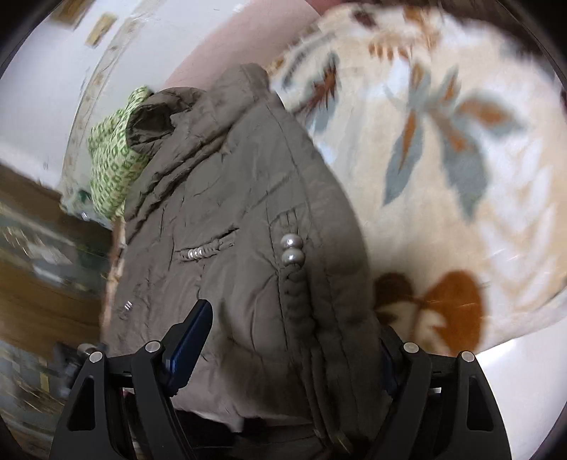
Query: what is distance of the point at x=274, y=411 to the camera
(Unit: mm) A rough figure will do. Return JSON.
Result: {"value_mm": 90}
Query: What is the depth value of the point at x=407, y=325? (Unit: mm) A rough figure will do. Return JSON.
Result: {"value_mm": 101}
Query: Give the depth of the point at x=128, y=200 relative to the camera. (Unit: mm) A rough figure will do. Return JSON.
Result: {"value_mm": 435}
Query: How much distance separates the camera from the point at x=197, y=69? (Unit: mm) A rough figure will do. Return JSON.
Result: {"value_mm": 473}
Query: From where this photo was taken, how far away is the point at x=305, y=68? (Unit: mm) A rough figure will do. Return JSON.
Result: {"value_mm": 279}
